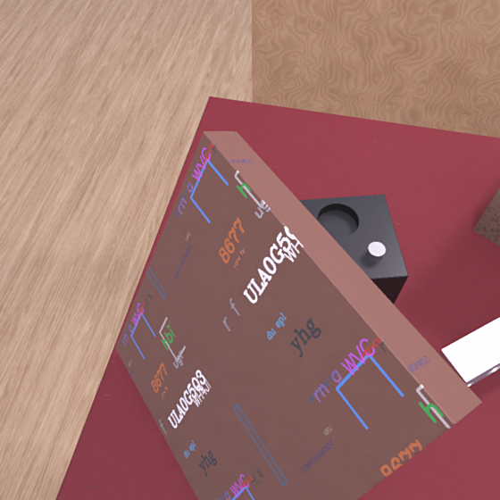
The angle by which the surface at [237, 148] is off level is 29 degrees.
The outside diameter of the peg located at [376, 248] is 1.2 centimeters.
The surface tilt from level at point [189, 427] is 61 degrees.
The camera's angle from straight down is 33 degrees.
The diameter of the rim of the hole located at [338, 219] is 3.1 centimeters.
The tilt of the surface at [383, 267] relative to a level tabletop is 0 degrees.
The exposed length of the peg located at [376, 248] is 0.9 centimeters.
